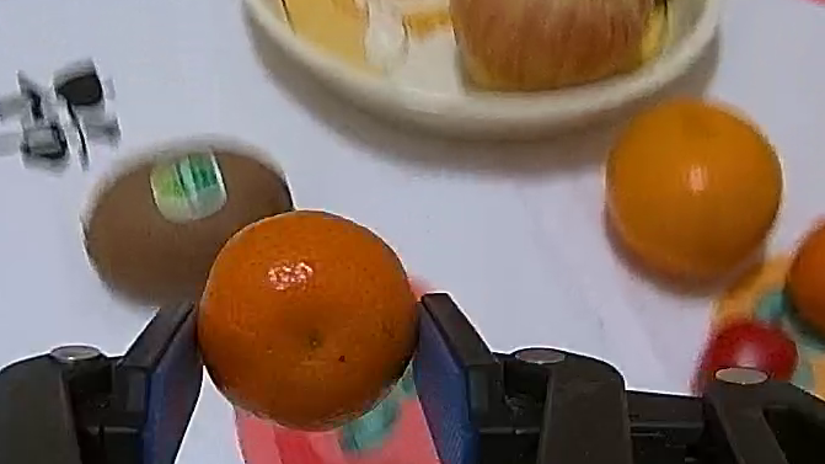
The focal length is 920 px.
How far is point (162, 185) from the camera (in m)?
0.272
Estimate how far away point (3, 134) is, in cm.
34.0
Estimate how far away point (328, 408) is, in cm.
13.8
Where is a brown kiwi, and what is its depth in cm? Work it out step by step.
Pixel: (170, 211)
Opposite edges: (106, 283), (246, 151)
Span in the image = sqrt((246 - 106)**2 + (283 - 151)**2) = 192 px
Actual span ~ 6.0 cm
Distance from the camera = focal length * actual span / span in the image = 920 * 6.0 / 192 = 28.8 cm
